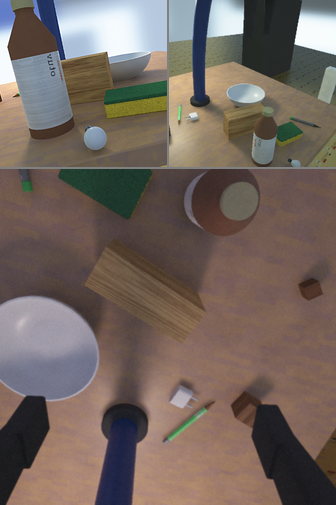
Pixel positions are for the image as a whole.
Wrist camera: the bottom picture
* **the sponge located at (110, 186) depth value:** 0.398 m.
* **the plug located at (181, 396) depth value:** 0.553 m.
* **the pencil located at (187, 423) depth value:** 0.586 m.
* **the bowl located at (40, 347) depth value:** 0.518 m.
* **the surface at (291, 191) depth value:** 0.435 m.
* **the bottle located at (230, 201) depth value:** 0.262 m.
